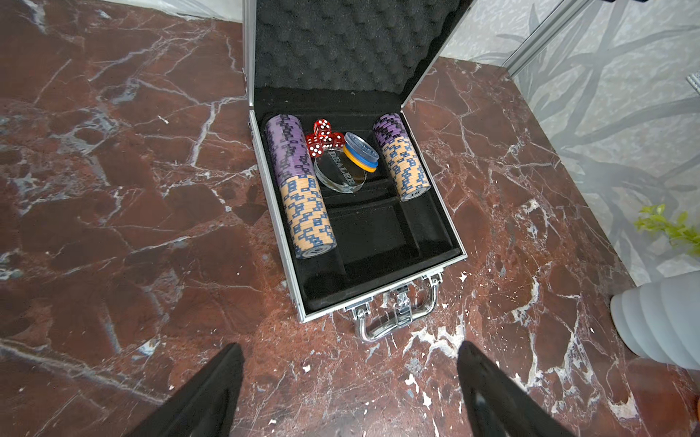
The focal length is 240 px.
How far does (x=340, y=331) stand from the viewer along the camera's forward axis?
24.0 cm

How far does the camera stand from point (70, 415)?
0.524 ft

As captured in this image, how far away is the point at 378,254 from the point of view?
0.279 m

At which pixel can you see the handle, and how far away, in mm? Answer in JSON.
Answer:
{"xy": [401, 324], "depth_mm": 253}

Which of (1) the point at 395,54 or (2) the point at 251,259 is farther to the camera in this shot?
(1) the point at 395,54

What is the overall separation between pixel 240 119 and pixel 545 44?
2.334ft

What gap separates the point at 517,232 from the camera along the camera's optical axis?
39.3 cm

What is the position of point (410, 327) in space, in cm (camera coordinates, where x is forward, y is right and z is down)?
(26.8, 6.8, 11.3)

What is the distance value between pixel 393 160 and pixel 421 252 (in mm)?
111

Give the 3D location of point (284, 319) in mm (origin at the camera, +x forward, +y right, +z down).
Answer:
(226, -58, 88)

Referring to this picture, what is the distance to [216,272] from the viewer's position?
21.9 cm

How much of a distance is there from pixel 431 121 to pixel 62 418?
0.501m

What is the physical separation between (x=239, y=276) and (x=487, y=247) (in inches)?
13.00

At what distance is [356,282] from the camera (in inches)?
9.06

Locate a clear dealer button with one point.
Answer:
(341, 176)

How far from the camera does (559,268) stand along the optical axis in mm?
399

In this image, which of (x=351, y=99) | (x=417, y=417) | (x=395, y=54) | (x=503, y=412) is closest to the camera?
(x=503, y=412)

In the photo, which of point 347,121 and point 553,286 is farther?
point 553,286

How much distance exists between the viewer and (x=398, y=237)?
0.298 m
